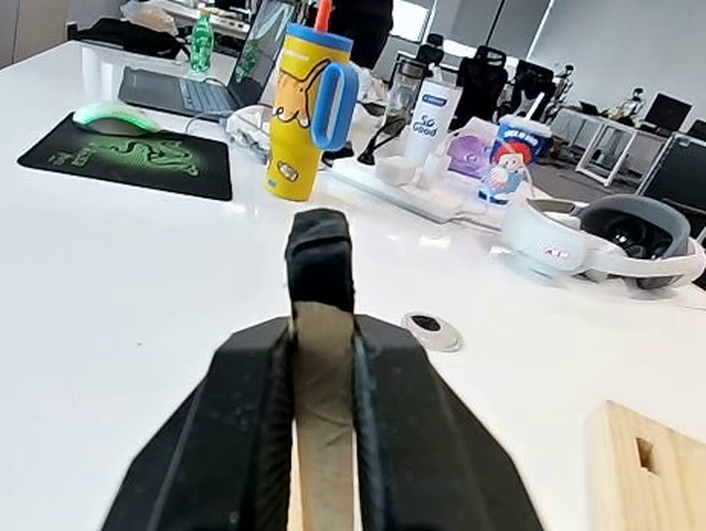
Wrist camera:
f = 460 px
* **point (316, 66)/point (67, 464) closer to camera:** Point (67, 464)
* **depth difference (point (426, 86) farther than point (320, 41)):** 44.7 cm
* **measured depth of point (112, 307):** 32.9 cm
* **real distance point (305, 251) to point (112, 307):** 29.6 cm
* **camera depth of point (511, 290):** 57.6 cm
